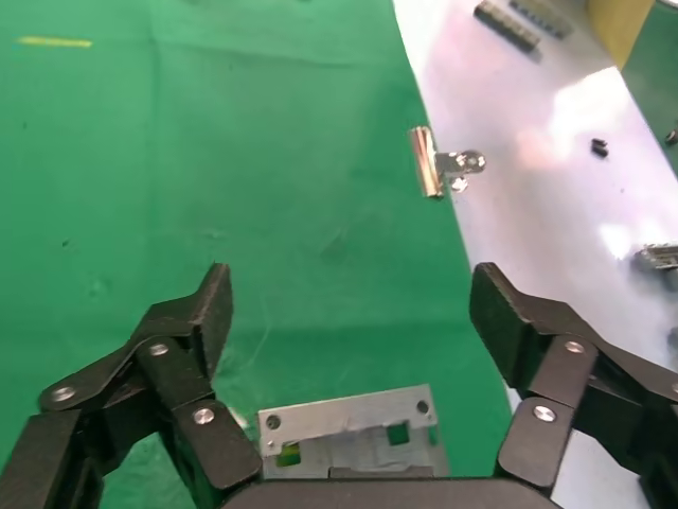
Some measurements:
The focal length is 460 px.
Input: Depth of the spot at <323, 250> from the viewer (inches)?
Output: 13.8 inches from the camera.
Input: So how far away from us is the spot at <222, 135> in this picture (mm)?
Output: About 371 millimeters.
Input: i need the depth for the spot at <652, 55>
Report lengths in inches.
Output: I'd say 87.6 inches.
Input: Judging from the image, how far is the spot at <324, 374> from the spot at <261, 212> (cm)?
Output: Close to 12.9 centimeters.
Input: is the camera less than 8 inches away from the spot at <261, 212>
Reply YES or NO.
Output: NO
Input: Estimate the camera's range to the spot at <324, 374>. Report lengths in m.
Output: It's roughly 0.310 meters from the lens.
